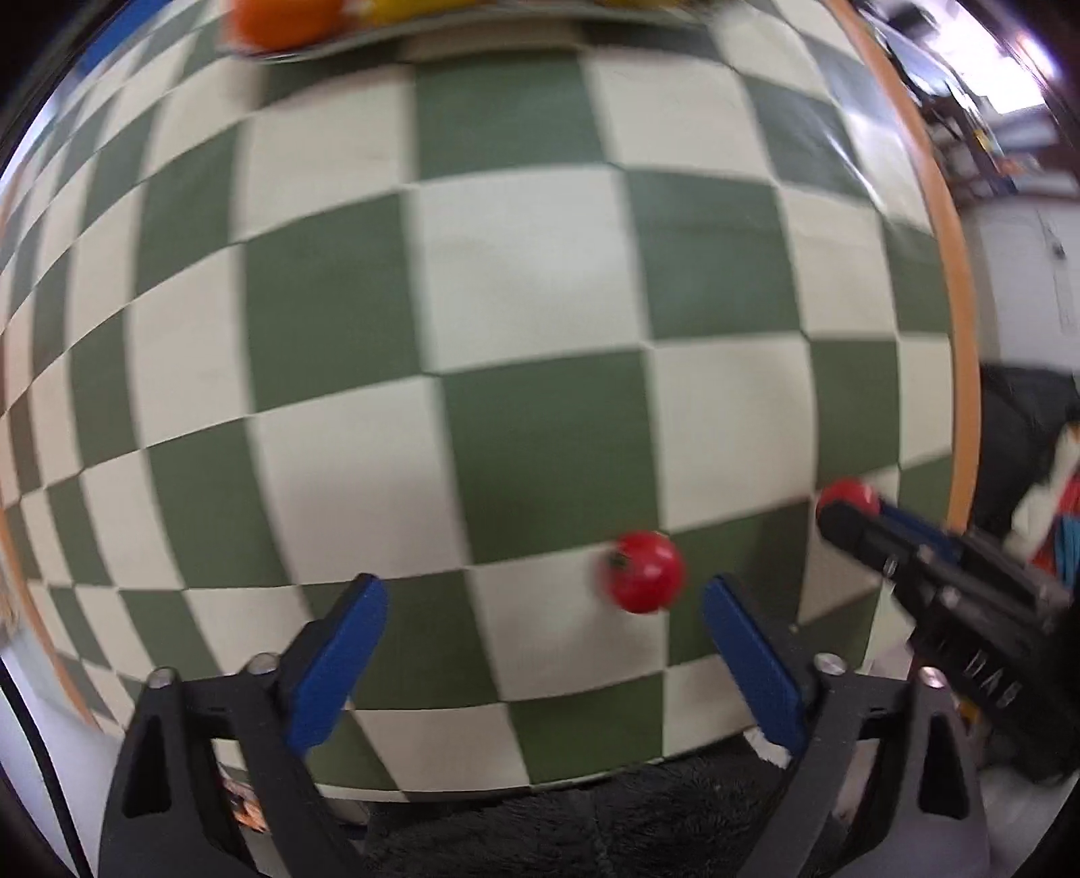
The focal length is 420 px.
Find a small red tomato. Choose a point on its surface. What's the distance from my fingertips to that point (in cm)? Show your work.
Where the fingertips would meet: at (542, 567), depth ≈ 13.1 cm
Small red tomato: at (642, 571), depth ≈ 14.2 cm
Forward = object depth − fingertip depth = 14.2 − 13.1 = 1.1 cm
Right of the fingertips ≈ 3.6 cm
Down from the fingertips ≈ 0.5 cm
Distance = √(forward² + right² + down²) = √(1.1² + 3.6² + 0.5²) = 3.8 cm
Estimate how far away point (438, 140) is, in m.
0.12
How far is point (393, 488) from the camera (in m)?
0.15
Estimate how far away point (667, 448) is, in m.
0.15
